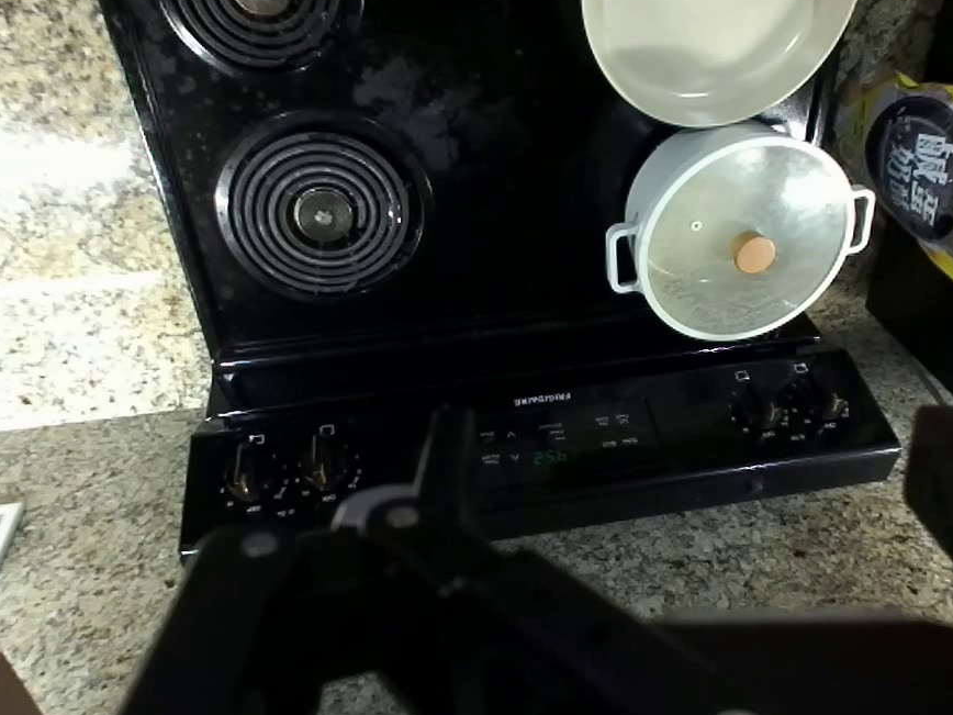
What's the minimum gripper opening that fits around the white two-handled pot, in cm? Round it. Leave out the unit.
24
Guess how far the black stove is from the lens. (in cm) Round it. Leave out the unit.
83
If I'm looking through this camera, how far away is the white two-handled pot, in cm? Round it. Leave out the unit.
86
